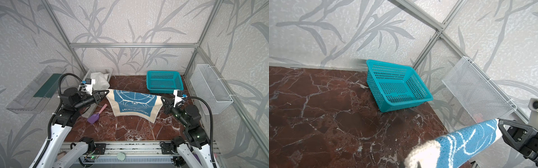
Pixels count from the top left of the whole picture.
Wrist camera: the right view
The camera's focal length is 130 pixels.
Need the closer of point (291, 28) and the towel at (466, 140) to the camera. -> towel at (466, 140)
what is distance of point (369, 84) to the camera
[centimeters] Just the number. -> 65.3
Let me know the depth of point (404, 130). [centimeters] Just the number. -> 60.3
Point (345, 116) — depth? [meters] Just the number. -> 0.491
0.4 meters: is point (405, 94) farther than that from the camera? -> yes
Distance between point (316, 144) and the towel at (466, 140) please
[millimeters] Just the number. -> 419
